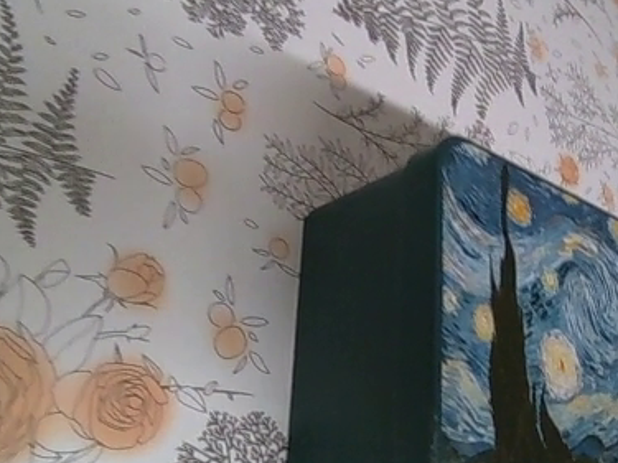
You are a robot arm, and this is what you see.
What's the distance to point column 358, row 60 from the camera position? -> Depth: 30.1 centimeters.
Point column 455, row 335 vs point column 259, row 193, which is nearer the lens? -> I'd say point column 455, row 335.
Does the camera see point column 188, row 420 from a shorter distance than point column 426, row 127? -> Yes.
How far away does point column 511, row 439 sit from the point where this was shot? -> That's 18.6 centimeters.
